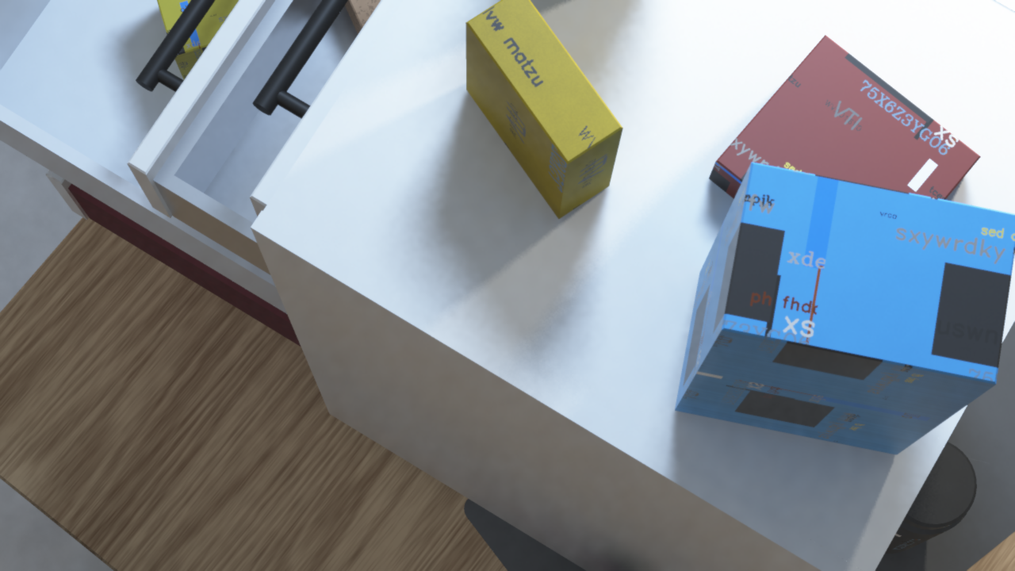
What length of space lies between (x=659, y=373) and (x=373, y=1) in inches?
12.62

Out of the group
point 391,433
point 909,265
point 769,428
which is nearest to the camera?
point 909,265

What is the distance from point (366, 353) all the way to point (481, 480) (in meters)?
0.227

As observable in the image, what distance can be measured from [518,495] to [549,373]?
335mm

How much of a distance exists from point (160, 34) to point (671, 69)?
0.429m

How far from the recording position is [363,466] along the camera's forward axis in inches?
53.85

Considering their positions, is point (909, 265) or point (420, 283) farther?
point (420, 283)

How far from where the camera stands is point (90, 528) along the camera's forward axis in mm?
1354

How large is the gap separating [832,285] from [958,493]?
55.4 cm

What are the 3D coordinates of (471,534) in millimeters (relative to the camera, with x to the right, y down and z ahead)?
(-25, 174, 1358)

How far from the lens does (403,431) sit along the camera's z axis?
123.2 centimetres

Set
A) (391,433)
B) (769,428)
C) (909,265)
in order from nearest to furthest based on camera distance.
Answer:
(909,265), (769,428), (391,433)

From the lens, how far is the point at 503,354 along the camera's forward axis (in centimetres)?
87.8

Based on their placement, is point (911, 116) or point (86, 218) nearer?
point (911, 116)

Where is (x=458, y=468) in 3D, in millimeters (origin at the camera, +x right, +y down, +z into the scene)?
(-31, 117, 1243)

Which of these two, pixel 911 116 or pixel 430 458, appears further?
pixel 430 458

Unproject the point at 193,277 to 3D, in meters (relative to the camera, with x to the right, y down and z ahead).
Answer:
(-0.205, -0.005, 1.268)

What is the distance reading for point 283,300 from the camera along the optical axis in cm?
102.7

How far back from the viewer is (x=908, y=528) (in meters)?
1.236

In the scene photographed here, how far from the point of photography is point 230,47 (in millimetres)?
1026

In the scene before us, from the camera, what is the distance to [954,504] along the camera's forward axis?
1221 mm

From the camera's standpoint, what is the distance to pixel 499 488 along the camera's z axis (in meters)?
1.220

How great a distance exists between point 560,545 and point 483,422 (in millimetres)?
310
